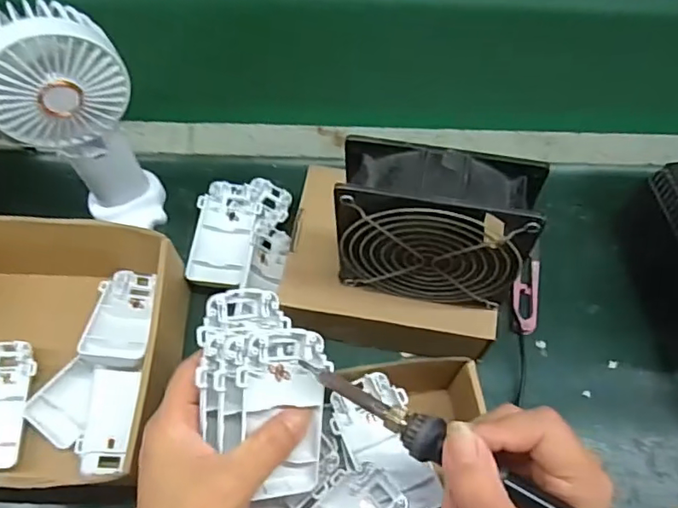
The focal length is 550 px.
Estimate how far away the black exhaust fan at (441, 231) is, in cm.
36.2
